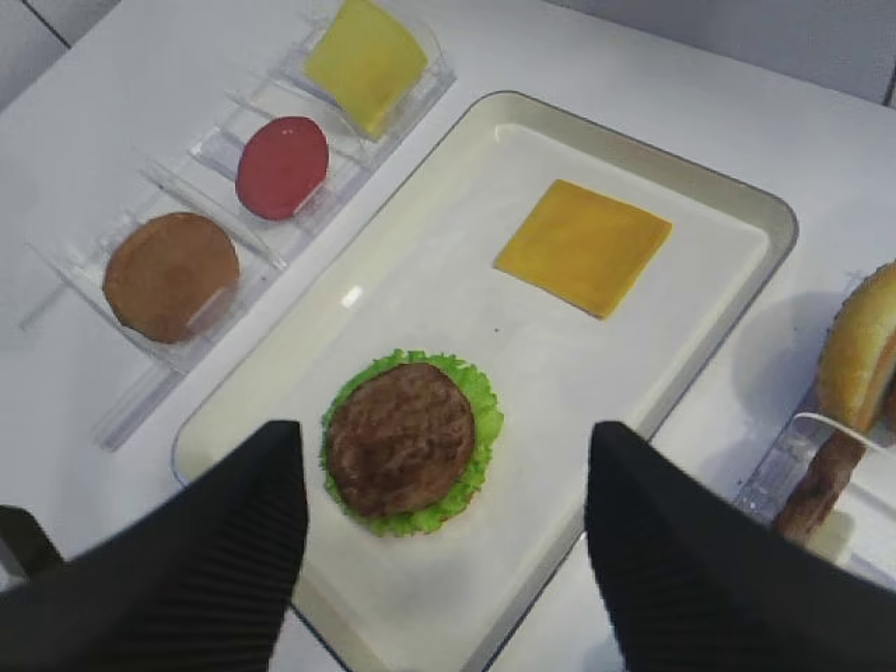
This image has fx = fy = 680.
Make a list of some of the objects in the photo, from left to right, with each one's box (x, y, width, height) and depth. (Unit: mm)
- brown burger patty: [102, 213, 137, 130]; 482 mm
- white tray: [175, 92, 622, 580]; 497 mm
- red tomato slice: [235, 116, 94, 105]; 516 mm
- yellow cheese slice: [305, 0, 122, 139]; 538 mm
- green lettuce leaf: [321, 350, 183, 186]; 424 mm
- brown burger patty: [328, 363, 148, 154]; 398 mm
- yellow cheese slice: [496, 181, 176, 137]; 468 mm
- brown bun: [816, 263, 80, 170]; 306 mm

